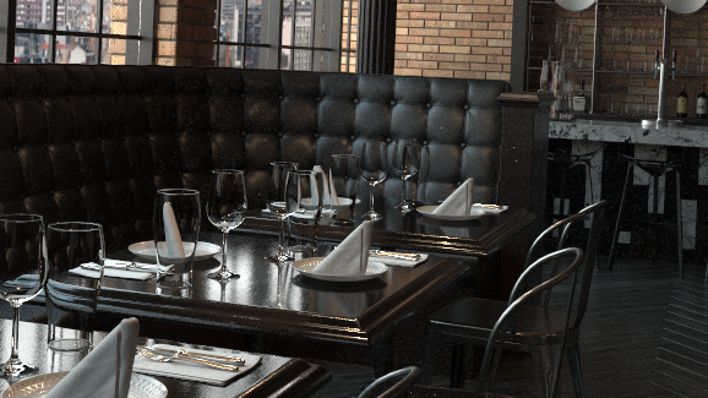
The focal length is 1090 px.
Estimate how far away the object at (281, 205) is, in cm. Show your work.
Endpoints: (286, 161), (278, 262)
Real size ≈ 25.8 cm
Size in pixels = √((286 − 278)² + (262 − 161)²) = 101 px
Depth = focal length × real size / size in pixels = 1090 × 25.8 / 101 = 278.4 cm
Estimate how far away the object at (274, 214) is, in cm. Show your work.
Endpoints: (259, 214), (330, 211)
Real size ≈ 23.4 cm
Size in pixels = √((330 − 259)² + (214 − 211)²) = 71 px
Depth = focal length × real size / size in pixels = 1090 × 23.4 / 71 = 359.2 cm
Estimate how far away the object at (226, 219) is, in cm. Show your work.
Endpoints: (226, 168), (226, 282)
Real size ≈ 26.4 cm
Size in pixels = 282 − 168 = 114 px
Depth = focal length × real size / size in pixels = 1090 × 26.4 / 114 = 252.4 cm
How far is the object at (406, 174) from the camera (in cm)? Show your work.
Endpoints: (408, 139), (403, 213)
Real size ≈ 26.0 cm
Size in pixels = √((408 − 403)² + (213 − 139)²) = 74 px
Depth = focal length × real size / size in pixels = 1090 × 26.0 / 74 = 383.0 cm
